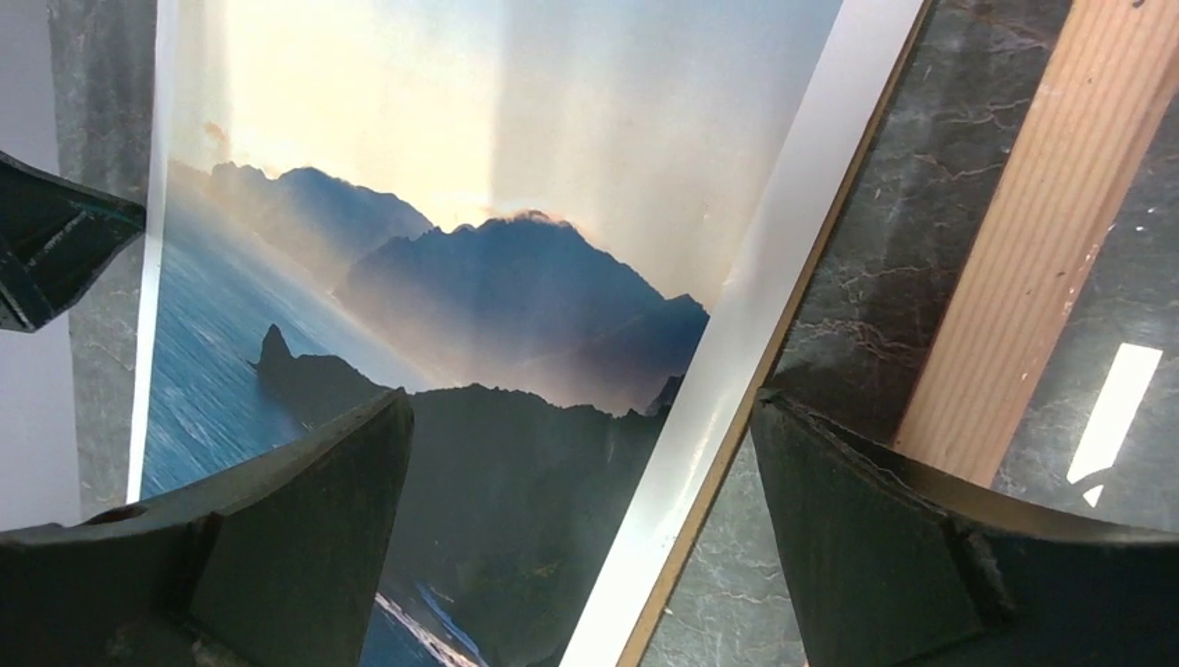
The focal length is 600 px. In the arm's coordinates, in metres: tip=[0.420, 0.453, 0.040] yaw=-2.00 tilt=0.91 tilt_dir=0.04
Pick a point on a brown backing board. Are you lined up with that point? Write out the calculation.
Brown backing board: pixel (1111, 75)
Going straight down, the gripper lands at: (627, 385)
Error right in the picture ≈ 0.102 m
Error up in the picture ≈ 0.069 m
Picture right, in the arm's axes = (cos(yaw), sin(yaw)) = (cos(-2.00), sin(-2.00)) = (-0.416, -0.909)
Picture up, in the arm's axes = (-sin(yaw), cos(yaw)) = (0.909, -0.416)
Move = error right × picture right + error up × picture up = 0.102 × (-0.416, -0.909) + 0.069 × (0.909, -0.416) = (0.020, -0.121) m
Goal = tip + move = (0.420, 0.453) + (0.020, -0.121) = (0.440, 0.332) m
Distance to move = √(0.020² + (-0.121)²) = 0.123 m
Lined up (within 0.02 m)? 0.123 ≥ 0.02, so no
